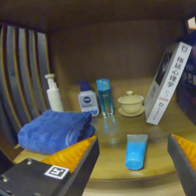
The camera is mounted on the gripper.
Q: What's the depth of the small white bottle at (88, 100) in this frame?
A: 43.6 centimetres
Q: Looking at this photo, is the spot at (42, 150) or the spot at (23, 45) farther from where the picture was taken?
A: The spot at (23, 45)
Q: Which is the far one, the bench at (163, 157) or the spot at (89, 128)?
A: The spot at (89, 128)
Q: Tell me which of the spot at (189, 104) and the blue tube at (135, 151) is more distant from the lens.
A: The spot at (189, 104)
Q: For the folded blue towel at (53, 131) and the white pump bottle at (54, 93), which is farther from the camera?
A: The white pump bottle
